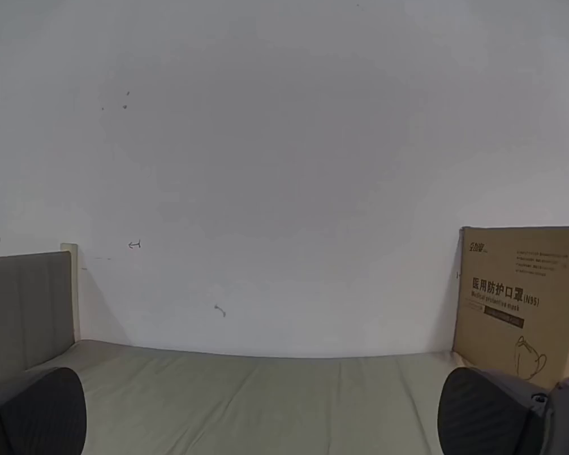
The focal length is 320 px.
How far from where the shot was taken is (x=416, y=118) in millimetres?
1186

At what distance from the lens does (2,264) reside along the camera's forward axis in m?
0.68

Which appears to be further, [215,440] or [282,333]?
[282,333]

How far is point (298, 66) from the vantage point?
1168 mm

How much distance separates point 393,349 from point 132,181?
120.4cm

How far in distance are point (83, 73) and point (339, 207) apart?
1237 millimetres

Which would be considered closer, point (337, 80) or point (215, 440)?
point (215, 440)

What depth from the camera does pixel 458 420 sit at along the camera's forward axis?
0.07m

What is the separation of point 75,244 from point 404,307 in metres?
1.32

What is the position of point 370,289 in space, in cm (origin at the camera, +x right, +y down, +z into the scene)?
(32.4, 23.0, 116.7)

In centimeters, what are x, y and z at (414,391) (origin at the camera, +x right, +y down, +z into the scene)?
(38.9, 48.1, 82.2)

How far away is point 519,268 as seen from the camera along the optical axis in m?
0.83

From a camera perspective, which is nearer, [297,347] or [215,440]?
[215,440]

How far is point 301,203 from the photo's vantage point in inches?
45.68

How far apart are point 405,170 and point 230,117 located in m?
0.70

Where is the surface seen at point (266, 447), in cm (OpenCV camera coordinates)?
(-3.1, 46.2, 57.4)

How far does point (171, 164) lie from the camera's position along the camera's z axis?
113.7cm

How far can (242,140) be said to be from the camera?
1153mm

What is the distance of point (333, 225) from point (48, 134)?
1.27 meters

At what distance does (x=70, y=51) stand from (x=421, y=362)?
1983mm

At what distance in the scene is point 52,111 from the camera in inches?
43.75
